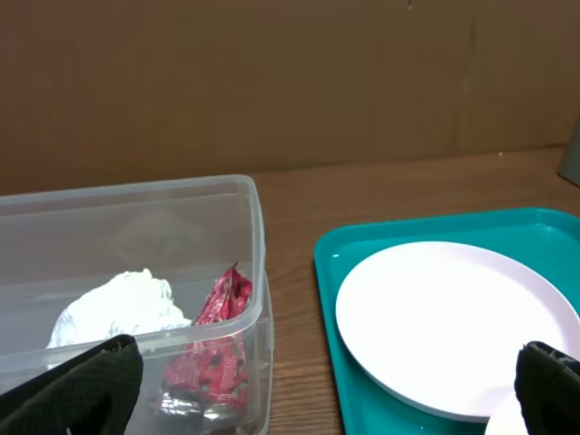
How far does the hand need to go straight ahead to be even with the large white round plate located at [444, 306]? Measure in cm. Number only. 19.9
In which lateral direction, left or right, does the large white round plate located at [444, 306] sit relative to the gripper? right
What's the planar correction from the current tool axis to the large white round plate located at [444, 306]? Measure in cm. 9.7 to the right / 14.3 down
